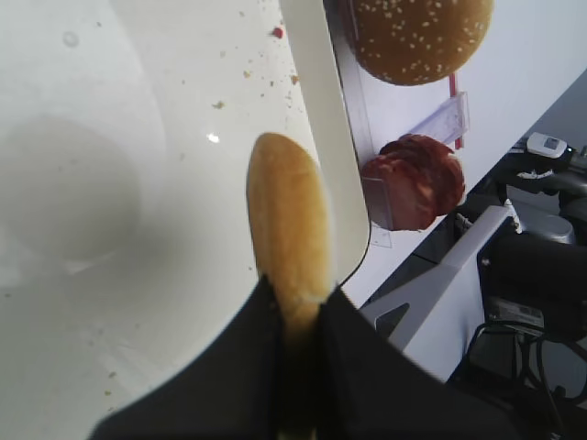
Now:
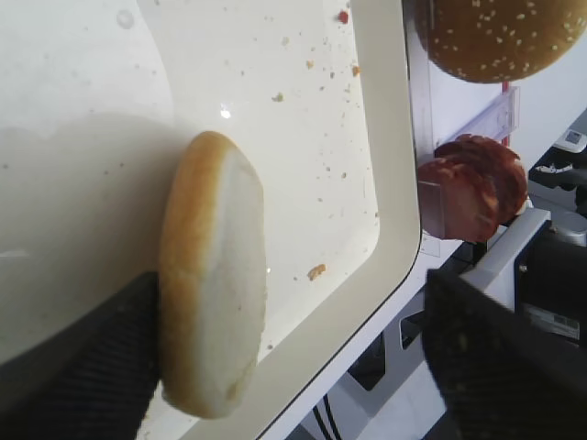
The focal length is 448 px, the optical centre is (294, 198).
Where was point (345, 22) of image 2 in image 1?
[280, 37]
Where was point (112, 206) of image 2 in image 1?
[66, 199]
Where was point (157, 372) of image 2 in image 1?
on the gripper
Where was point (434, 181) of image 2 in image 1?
[377, 176]
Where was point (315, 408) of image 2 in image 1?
hidden
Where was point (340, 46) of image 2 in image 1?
[277, 58]
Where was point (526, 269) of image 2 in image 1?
[488, 262]
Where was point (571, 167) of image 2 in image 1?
[552, 172]
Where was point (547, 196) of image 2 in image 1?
[531, 202]
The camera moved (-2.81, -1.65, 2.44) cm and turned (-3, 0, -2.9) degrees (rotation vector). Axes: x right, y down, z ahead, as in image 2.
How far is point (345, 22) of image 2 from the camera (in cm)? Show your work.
Match in image 1: (280, 37)
Lens distortion: small
Corrected for the turn = (280, 37) rotated by (3, 0, 2.9) degrees = (289, 9)
Disparity in x = 289 - 345 = -56 px
Pixels from centre = 289 - 294 = -5 px
Depth = (focal length × move right - pixels from centre × move ahead) / disparity = (448 × (-2.81) - (-5) × 2.44) / (-56) = (-1258.88 - (-12.2)) / (-56) = -1246.68 / (-56) = 22.3 cm
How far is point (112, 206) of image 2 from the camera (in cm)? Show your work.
Match in image 1: (66, 199)
Lens distortion: small
Corrected for the turn = (66, 199) rotated by (3, 0, 2.9) degrees = (66, 164)
Disparity in x = 66 - 112 = -46 px
Pixels from centre = 66 - 294 = -228 px
Depth = (focal length × move right - pixels from centre × move ahead) / disparity = (448 × (-2.81) - (-228) × 2.44) / (-46) = (-1258.88 - (-556.32)) / (-46) = -702.56 / (-46) = 15.3 cm
